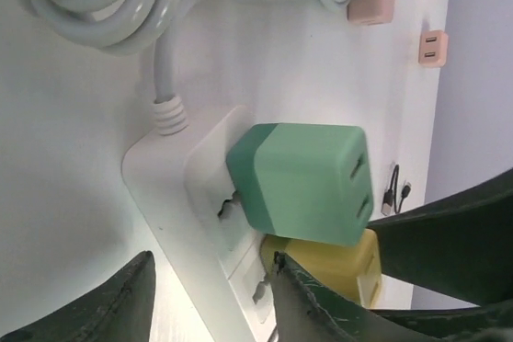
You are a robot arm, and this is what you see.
Prompt: If we keep only the pixel columns to the left of the green plug at (304, 184)'s center, is the white power strip at (179, 213)'s center kept?
Response: yes

Prompt: If x-coordinates increased from the right edge toward the left edge, would the white power strip at (179, 213) have a lower x-coordinate than the green plug at (304, 184)?
Response: no

